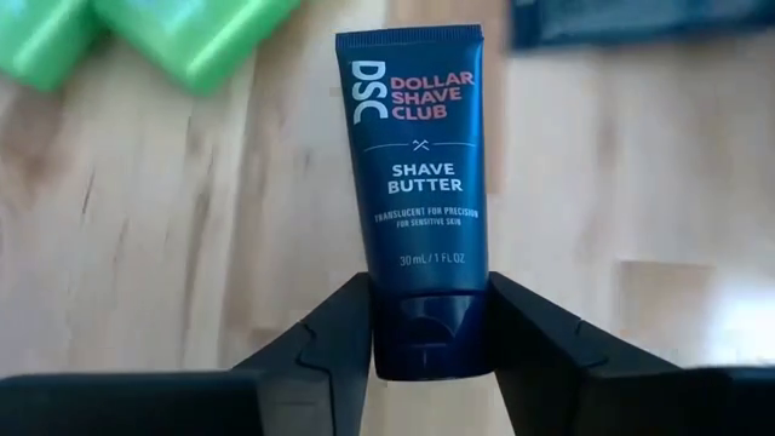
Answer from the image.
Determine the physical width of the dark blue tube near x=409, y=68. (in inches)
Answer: 1.1 in
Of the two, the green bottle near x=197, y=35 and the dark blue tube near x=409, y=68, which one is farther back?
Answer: The green bottle
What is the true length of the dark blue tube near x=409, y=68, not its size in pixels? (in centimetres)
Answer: 7.6 cm
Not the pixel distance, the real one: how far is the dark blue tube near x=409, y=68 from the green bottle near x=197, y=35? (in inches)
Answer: 2.6 in
